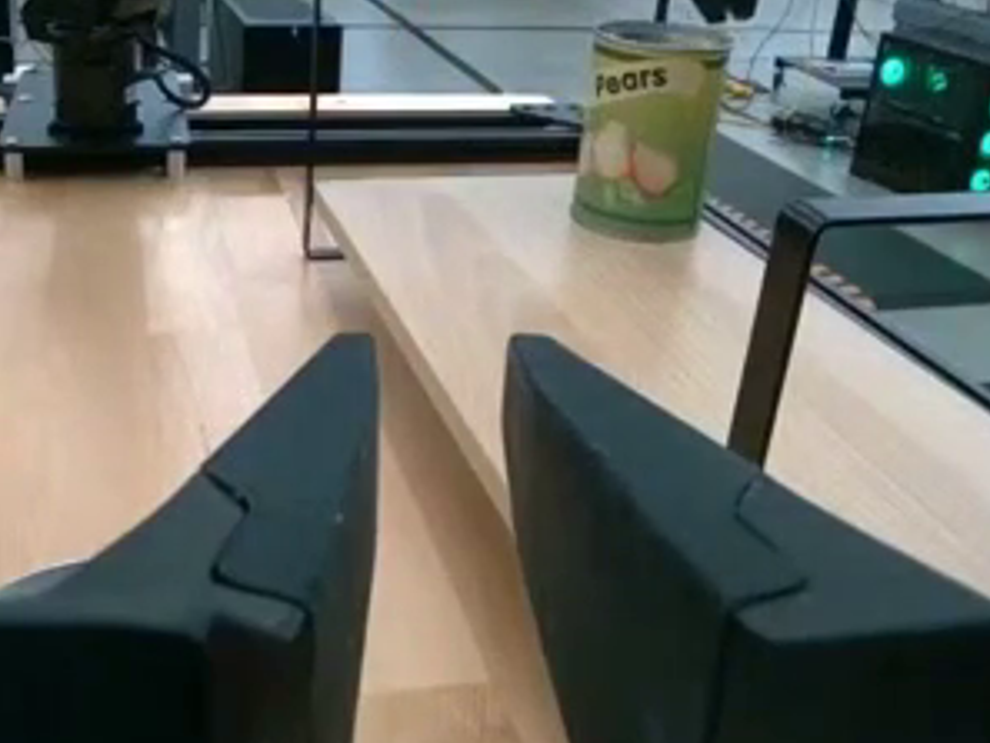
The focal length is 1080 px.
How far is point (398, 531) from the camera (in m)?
0.385
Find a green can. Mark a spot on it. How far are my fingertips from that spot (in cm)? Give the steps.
Where the fingertips would meet: pixel (445, 399), depth ≈ 10.9 cm
Green can: pixel (658, 61), depth ≈ 51.2 cm
Forward = object depth - fingertip depth = 51.2 - 10.9 = 40.3 cm
Right of the fingertips ≈ 14.1 cm
Down from the fingertips ≈ -9.2 cm
Distance = √(forward² + right² + down²) = √(40.3² + 14.1² + (-9.2)²) = 43.7 cm
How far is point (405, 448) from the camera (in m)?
0.435
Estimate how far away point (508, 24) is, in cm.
371.7
